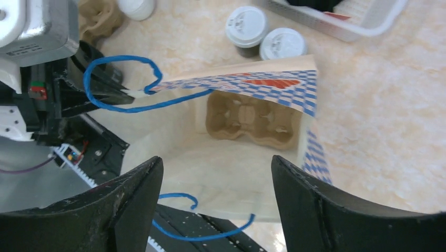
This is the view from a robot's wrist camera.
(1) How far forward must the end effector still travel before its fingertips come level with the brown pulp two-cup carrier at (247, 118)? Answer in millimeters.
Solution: Around 241 millimeters
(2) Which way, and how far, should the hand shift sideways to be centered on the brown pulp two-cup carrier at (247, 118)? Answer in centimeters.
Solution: Right 6 centimeters
